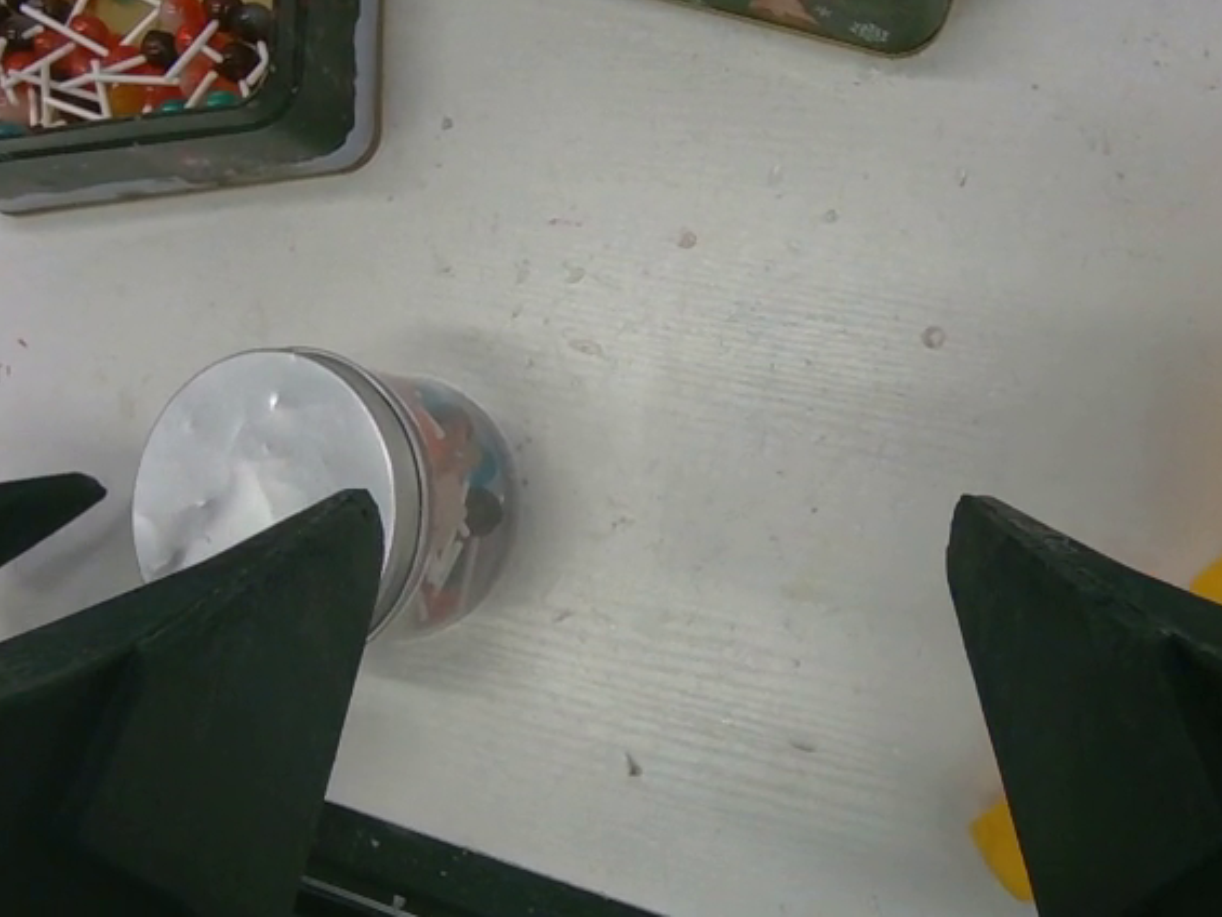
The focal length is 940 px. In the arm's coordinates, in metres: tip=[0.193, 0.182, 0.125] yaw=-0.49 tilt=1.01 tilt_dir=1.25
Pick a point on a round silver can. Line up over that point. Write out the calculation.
Round silver can: at (288, 429)
Where the gripper would land: (783, 507)
Offset right in the picture ≈ -0.114 m
Offset up in the picture ≈ 0.020 m
Picture right, in the arm's axes = (cos(yaw), sin(yaw)) = (cos(-0.49), sin(-0.49)) = (0.882, -0.471)
Picture up, in the arm's axes = (-sin(yaw), cos(yaw)) = (0.471, 0.882)
Move = offset right * picture right + offset up * picture up = -0.114 * (0.882, -0.471) + 0.020 * (0.471, 0.882) = (-0.091, 0.071) m
New position = tip + move = (0.193, 0.182) + (-0.091, 0.071) = (0.102, 0.253) m
Length of the move = sqrt((-0.091)^2 + 0.071^2) = 0.115 m
Lined up to begin with (within 0.02 m)? 0.115 >= 0.02, so no
